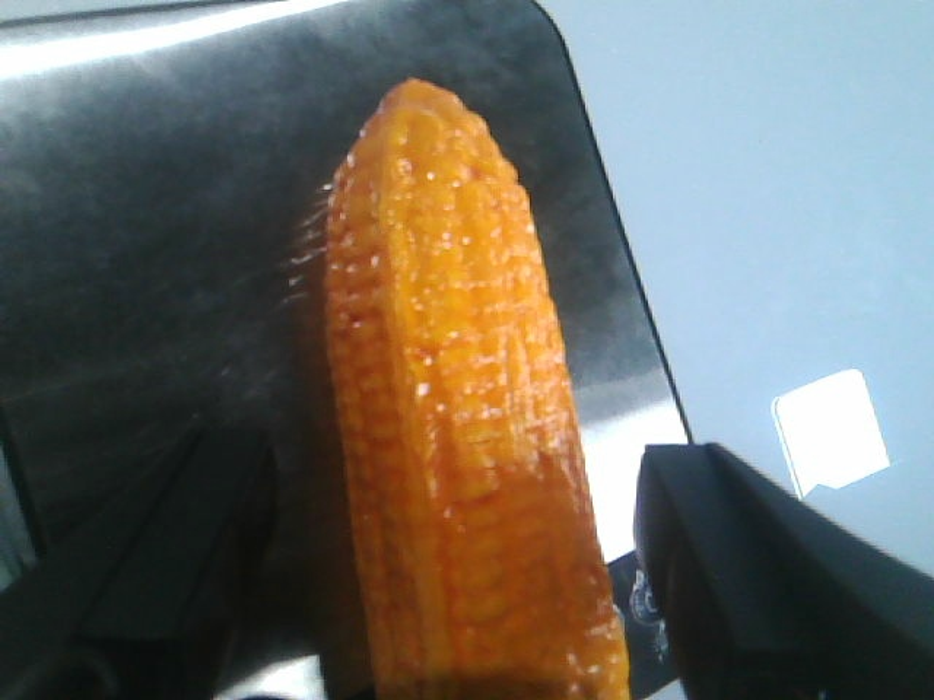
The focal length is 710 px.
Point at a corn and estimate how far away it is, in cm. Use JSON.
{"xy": [488, 601], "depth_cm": 11.1}
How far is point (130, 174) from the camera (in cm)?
13.5
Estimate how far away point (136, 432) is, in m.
0.130
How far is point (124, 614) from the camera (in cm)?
7.2
